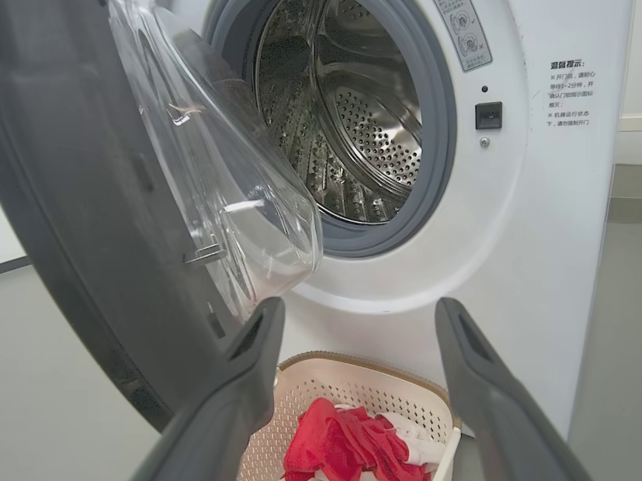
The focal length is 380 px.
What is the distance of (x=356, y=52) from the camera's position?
766 mm

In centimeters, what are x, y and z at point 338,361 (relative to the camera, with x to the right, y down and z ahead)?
(2.7, 18.9, 58.2)

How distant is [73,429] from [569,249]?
968mm

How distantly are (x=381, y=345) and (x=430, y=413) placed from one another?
114 millimetres

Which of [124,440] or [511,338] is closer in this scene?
[511,338]

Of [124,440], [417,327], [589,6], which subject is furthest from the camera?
[124,440]

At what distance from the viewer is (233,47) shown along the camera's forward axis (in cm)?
48.4

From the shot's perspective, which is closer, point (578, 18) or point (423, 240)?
point (578, 18)

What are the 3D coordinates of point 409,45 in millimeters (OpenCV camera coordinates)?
(77, -168, 342)

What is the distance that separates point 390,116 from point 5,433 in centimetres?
108.4

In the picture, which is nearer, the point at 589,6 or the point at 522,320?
the point at 589,6

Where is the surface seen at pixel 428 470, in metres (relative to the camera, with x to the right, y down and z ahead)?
(0.141, 0.302, 0.465)

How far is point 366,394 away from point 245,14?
52.7 cm

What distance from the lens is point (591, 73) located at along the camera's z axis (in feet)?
0.86

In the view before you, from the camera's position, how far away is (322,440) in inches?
17.95

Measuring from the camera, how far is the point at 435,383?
0.49m

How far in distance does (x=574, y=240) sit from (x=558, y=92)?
0.12 m

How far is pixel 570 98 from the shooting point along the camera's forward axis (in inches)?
10.91

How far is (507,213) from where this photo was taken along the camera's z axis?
34.8 centimetres

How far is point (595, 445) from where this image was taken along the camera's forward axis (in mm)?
484

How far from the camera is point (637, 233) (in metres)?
0.92

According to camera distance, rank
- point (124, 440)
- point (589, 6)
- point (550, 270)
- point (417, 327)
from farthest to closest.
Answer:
point (124, 440)
point (417, 327)
point (550, 270)
point (589, 6)

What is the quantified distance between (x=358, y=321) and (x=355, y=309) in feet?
0.07
